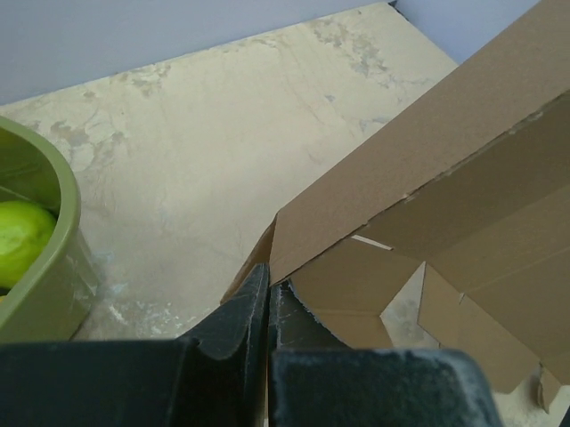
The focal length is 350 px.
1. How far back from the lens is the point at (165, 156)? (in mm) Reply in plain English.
From the lens, the point at (165, 156) is about 442 mm away.
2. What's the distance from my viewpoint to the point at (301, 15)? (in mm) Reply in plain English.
The camera sees the point at (301, 15) at a depth of 641 mm.
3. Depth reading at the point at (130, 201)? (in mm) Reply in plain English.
The point at (130, 201) lies at roughly 402 mm from the camera.
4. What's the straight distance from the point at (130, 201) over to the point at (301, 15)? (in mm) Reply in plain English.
Measured in 3D, the distance from the point at (130, 201) to the point at (301, 15) is 476 mm.
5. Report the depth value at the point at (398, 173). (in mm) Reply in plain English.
Relative to the camera, the point at (398, 173) sits at a depth of 102 mm.
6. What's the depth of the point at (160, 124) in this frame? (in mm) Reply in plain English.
Seen from the camera, the point at (160, 124) lies at a depth of 464 mm.
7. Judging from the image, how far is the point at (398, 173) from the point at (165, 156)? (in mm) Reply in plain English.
A straight line from the point at (398, 173) to the point at (165, 156) would be 396 mm long.
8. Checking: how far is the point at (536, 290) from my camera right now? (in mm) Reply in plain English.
The distance from the camera to the point at (536, 290) is 306 mm.
